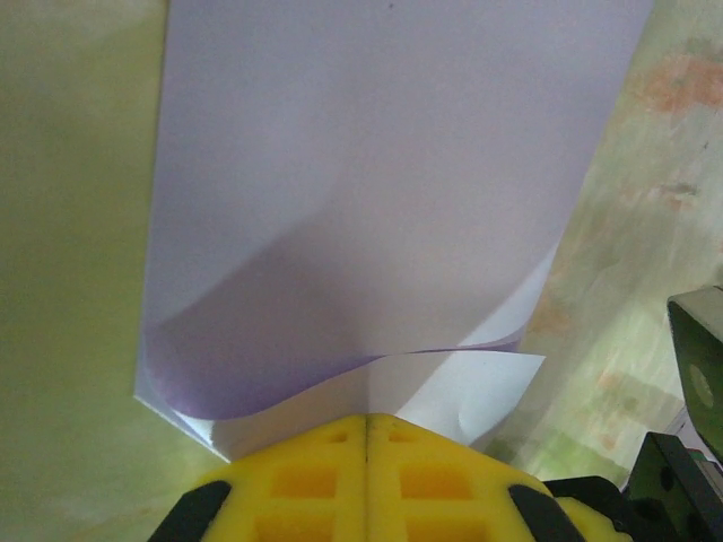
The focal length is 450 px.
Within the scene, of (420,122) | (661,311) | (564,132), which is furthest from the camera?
(661,311)

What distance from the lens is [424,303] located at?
95mm

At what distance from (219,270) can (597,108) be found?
0.371ft

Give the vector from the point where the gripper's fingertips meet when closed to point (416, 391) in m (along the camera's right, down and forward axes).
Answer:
(0.012, -0.002, 0.008)

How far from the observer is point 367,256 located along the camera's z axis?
79 mm

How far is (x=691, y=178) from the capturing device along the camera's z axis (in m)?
0.213

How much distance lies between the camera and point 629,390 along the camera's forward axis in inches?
10.81

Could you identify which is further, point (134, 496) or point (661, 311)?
point (661, 311)

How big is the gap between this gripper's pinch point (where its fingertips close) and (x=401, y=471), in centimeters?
2.6

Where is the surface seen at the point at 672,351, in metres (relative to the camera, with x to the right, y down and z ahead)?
(0.239, 0.062, 0.338)

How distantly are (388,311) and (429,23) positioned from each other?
0.168 feet

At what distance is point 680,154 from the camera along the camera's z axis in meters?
0.188

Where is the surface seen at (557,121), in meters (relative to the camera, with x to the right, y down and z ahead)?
(0.048, -0.037, 0.109)

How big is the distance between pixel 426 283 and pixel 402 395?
27 mm

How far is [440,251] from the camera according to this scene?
0.093 meters

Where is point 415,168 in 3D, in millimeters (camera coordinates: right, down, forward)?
(10, -18, 80)

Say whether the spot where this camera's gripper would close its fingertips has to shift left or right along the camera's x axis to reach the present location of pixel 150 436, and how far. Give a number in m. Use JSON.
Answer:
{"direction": "left", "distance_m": 0.031}

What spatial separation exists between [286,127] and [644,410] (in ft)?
1.250

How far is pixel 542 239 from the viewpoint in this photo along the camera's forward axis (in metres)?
0.124

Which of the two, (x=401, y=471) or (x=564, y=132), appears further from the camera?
(x=564, y=132)

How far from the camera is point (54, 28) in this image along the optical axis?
41 millimetres

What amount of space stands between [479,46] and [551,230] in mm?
62

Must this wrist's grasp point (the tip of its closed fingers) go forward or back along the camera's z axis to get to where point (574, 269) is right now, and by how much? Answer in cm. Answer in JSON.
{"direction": "forward", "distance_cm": 5.3}

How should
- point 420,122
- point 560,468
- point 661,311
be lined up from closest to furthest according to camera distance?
point 420,122 → point 560,468 → point 661,311

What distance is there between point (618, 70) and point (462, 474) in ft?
0.385

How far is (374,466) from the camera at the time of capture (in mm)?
68

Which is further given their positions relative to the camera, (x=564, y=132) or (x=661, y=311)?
(x=661, y=311)
